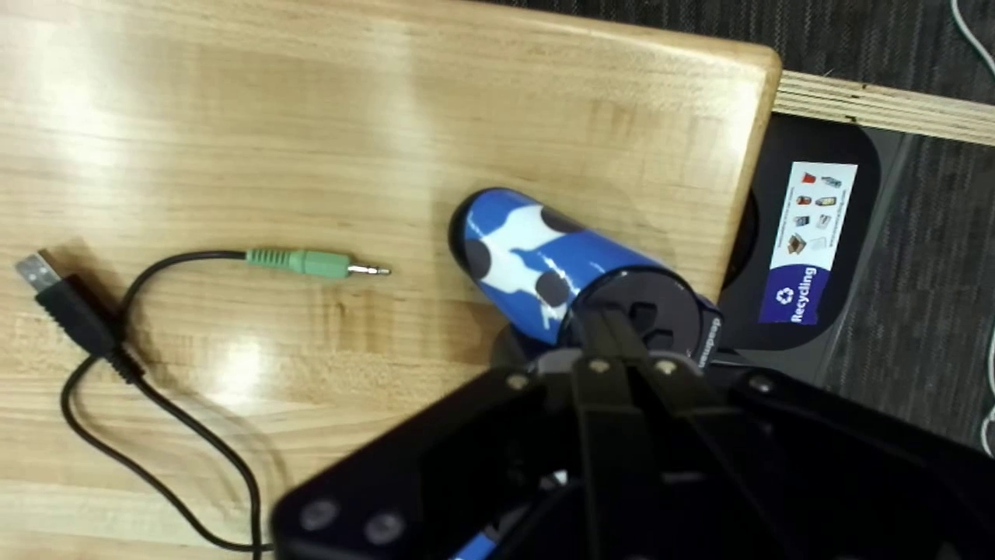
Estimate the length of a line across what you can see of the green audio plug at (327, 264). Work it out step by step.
Physical size: about 5.1 cm
Edge pixels: (244, 255), (390, 271)
Size in pixels = sqrt((390 - 244)^2 + (271 - 255)^2) = 147 px
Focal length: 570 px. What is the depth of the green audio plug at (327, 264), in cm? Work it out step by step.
Distance from the camera = focal length * physical size / size in pixels = 570 * 5.1 / 147 = 19.8 cm
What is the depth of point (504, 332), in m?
0.214
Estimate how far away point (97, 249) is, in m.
0.211
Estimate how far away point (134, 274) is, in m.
0.214
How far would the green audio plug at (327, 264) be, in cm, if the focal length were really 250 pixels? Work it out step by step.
Distance from the camera = focal length * physical size / size in pixels = 250 * 5.1 / 147 = 8.7 cm
